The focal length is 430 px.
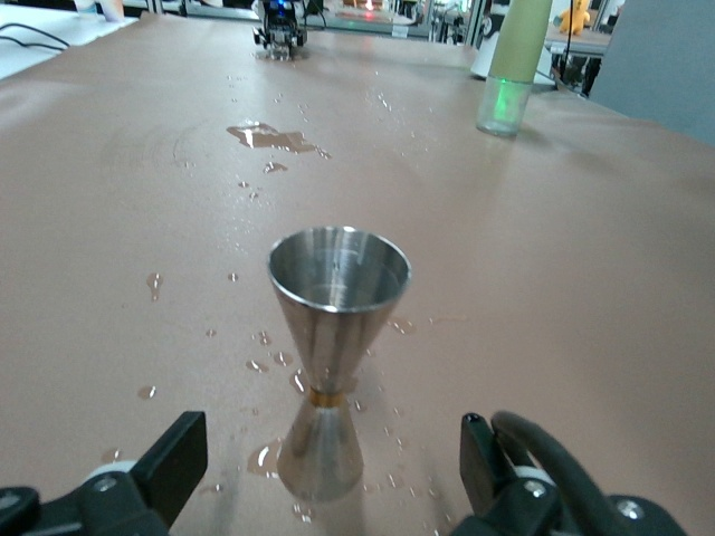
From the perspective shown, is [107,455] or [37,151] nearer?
[107,455]

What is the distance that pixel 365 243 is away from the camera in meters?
0.159

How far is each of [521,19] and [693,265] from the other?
42.8 cm

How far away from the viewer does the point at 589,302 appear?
34.7 cm

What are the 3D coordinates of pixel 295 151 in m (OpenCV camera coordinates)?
(-0.084, -0.156, 0.555)

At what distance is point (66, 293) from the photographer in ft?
0.957

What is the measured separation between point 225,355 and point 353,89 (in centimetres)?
74.7

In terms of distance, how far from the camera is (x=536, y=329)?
1.020 ft

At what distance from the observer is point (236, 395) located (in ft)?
0.781

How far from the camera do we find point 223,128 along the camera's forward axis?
0.599m

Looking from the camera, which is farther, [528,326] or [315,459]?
[528,326]

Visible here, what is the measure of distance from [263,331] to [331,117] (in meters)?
0.503

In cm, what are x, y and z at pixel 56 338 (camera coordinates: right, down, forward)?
(-18.3, 4.0, 25.7)

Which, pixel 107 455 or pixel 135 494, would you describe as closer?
pixel 135 494

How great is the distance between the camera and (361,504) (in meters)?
0.197

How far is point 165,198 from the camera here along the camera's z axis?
415mm

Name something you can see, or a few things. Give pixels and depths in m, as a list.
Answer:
- steel measuring cup (332, 354): 0.145 m

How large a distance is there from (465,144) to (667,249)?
31.3 cm
